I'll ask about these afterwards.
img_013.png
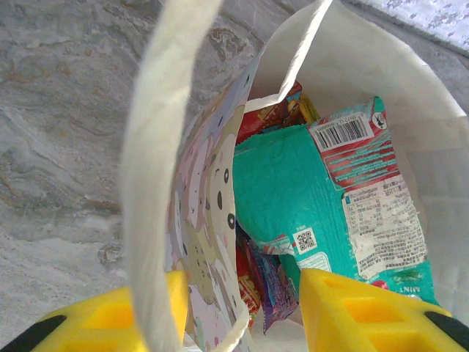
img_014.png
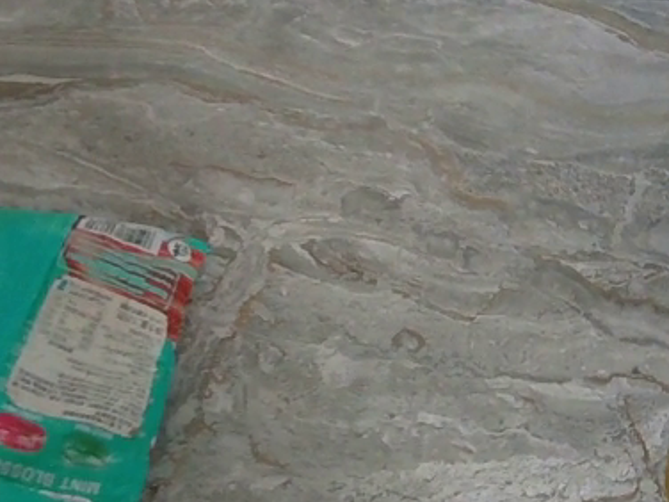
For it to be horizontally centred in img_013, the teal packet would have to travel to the left.
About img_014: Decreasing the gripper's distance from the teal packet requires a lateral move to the left.
